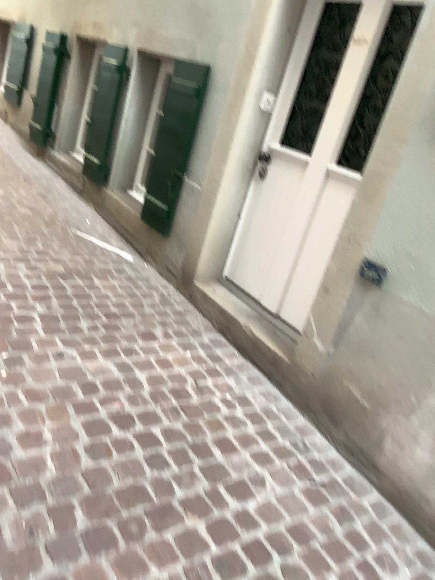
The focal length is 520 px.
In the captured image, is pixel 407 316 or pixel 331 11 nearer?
pixel 407 316

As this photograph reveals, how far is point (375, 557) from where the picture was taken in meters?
1.70

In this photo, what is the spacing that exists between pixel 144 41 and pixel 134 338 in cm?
229

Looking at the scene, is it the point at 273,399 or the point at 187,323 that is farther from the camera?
the point at 187,323

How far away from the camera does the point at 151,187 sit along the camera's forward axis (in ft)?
11.0

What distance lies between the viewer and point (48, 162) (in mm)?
4570

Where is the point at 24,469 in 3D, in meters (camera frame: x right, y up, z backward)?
(-0.59, -0.55, -1.60)

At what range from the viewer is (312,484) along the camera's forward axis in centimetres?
197

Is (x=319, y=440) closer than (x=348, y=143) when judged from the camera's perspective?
Yes

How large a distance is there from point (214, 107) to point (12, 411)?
6.34ft

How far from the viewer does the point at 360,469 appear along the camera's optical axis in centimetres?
209

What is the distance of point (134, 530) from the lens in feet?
5.02

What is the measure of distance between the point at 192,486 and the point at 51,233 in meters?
2.16

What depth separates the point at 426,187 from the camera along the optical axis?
190 centimetres

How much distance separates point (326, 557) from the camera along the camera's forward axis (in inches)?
64.8

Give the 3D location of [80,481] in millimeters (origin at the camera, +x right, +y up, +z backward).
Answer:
(-425, -596, -1626)

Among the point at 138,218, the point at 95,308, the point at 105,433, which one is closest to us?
the point at 105,433

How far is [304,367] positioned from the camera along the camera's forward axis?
2.37 metres

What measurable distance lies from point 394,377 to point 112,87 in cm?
315

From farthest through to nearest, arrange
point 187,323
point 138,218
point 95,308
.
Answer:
point 138,218 → point 187,323 → point 95,308

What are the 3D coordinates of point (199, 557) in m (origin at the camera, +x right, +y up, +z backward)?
(-0.05, -0.78, -1.52)

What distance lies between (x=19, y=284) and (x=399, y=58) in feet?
6.65

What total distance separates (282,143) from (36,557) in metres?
2.25
